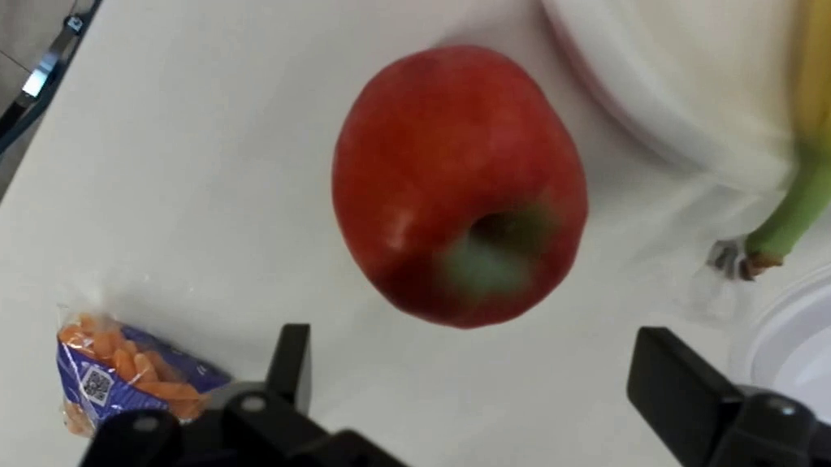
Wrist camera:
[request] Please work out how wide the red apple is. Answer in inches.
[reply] 2.3 in
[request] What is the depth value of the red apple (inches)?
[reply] 5.2 in
